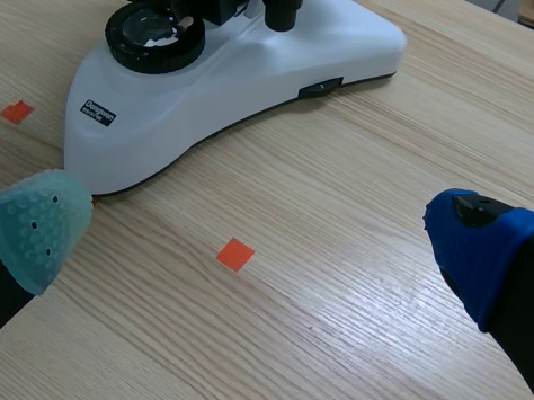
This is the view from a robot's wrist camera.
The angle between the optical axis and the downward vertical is 30 degrees.
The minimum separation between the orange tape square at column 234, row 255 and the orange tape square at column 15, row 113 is 19.8 cm.
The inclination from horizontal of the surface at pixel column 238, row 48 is 31 degrees.
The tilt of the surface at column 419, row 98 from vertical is 90 degrees.
